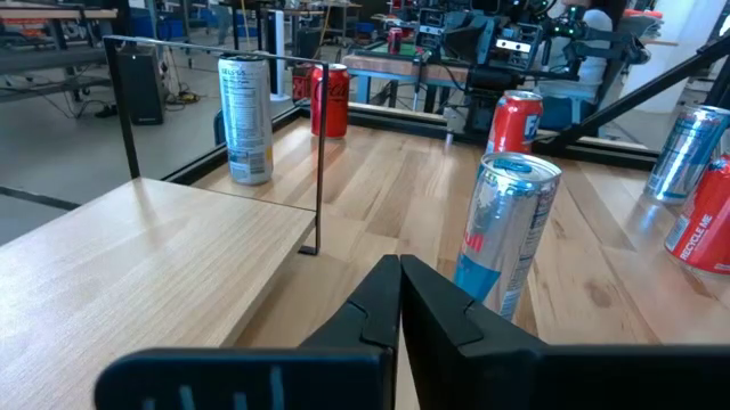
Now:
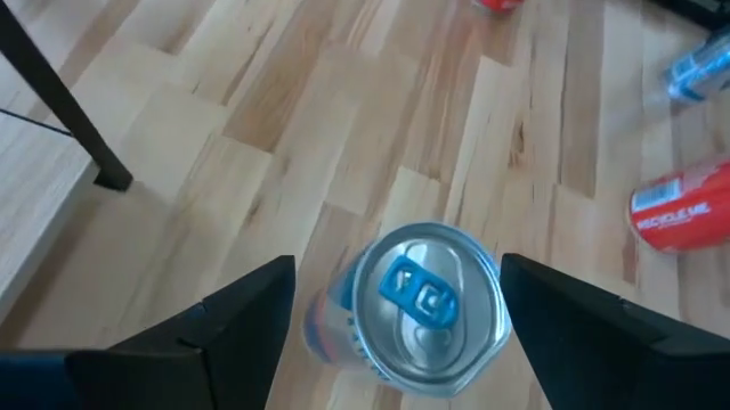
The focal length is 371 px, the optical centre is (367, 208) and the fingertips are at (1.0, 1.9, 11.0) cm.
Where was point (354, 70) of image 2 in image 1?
[434, 203]
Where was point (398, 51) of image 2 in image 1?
[457, 195]
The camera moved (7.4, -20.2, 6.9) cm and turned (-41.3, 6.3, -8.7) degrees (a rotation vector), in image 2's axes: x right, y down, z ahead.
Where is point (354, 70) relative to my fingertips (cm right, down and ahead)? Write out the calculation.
Same point in image 1: (434, 203)
Lens distortion: small
With the camera's turn undone = (434, 203) rotated by (41.3, -6.3, 8.7) degrees = (431, -110)
Shift in y = -110 - 70 = -180 px
Pixels from centre = -110 - 208 = -318 px
Depth = (focal length × move down - pixels from centre × move ahead) / shift = (371 × (-20.2) - (-318) × 6.9) / (-180) = (-7494.2 - (-2194.2)) / (-180) = -5300 / (-180) = 29.4 cm
Right of the camera = (x - centre x) × depth / focal length = (354 - 367) × 29.4 / 371 = -1.0 cm
Down from the camera = (y - centre y) × depth / focal length = (70 - 208) × 29.4 / 371 = -10.9 cm
Offset = (right, down, depth) - fingertips = (-1.0, -10.9, 29.4) - (1.0, 1.9, 11.0) = (-2.0, -12.8, 18.4) cm
Is that point where the fingertips would close? no
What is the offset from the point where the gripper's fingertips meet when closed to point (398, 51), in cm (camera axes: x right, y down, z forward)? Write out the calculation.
Same point in image 1: (457, 195)
Lens distortion: small
With the camera's turn undone = (457, 195) rotated by (41.3, -6.3, 8.7) degrees = (463, -117)
Shift in y = -117 - 51 = -168 px
Pixels from centre = -117 - 208 = -325 px
Depth = (focal length × move down - pixels from centre × move ahead) / shift = (371 × (-20.2) - (-325) × 6.9) / (-168) = (-7494.2 - (-2242.5)) / (-168) = -5251.7 / (-168) = 31.3 cm
Right of the camera = (x - centre x) × depth / focal length = (398 - 367) × 31.3 / 371 = 2.6 cm
Down from the camera = (y - centre y) × depth / focal length = (51 - 208) × 31.3 / 371 = -13.2 cm
Offset = (right, down, depth) - fingertips = (2.6, -13.2, 31.3) - (1.0, 1.9, 11.0) = (1.6, -15.1, 20.3) cm
Is that point where the fingertips would close? no
